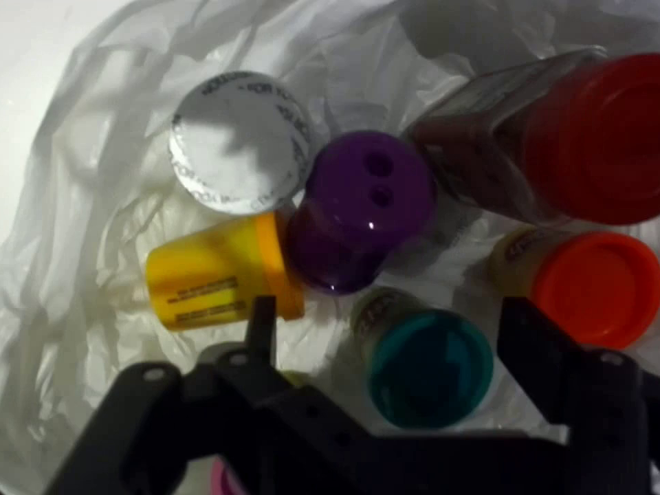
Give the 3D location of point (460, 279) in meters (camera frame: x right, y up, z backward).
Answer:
(0.062, -0.015, -0.245)

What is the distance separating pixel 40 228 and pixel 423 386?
15.2 cm

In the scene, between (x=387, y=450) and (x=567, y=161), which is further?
(x=567, y=161)

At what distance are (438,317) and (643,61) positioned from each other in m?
0.104

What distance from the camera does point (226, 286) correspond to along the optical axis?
0.591ft

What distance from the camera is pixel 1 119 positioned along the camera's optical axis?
20.3 cm

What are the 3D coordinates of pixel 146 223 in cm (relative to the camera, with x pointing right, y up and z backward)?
(-8.2, 1.1, -21.9)

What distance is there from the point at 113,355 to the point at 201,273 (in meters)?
0.074

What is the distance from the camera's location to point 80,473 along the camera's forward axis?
3.19 inches

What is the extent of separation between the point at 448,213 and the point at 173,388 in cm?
16.2

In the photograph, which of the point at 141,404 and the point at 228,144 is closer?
the point at 141,404

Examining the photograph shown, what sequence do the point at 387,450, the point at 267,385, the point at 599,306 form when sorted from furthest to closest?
the point at 599,306 > the point at 267,385 > the point at 387,450

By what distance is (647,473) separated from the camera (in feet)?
0.266

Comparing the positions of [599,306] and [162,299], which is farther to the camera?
[599,306]

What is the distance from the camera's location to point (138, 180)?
203 mm

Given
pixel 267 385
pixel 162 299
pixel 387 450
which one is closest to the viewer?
pixel 387 450

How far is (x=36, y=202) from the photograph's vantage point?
16.4 centimetres

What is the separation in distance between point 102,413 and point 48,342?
104mm

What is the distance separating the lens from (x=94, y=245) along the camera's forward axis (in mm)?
185

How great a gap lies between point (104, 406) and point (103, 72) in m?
0.109

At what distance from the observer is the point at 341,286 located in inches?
6.98

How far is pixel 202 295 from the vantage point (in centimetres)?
18.3

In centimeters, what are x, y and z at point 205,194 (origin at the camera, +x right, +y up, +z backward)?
(-3.5, 1.5, -13.9)
